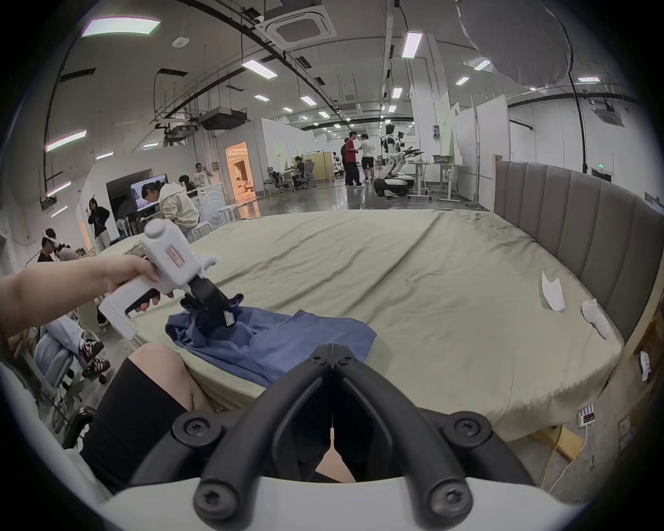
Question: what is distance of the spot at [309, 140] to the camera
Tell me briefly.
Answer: That's 270.5 inches.

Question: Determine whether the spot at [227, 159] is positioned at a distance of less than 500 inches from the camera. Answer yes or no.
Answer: Yes.

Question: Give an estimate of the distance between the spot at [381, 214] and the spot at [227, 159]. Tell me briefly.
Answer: Approximately 318.7 inches.

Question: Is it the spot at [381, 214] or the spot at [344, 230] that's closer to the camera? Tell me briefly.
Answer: It looks like the spot at [344, 230] is nearer.

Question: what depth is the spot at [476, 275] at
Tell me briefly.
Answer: Roughly 19.3 inches from the viewpoint.

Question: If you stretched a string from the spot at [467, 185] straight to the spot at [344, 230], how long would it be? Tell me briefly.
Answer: About 142.2 inches.

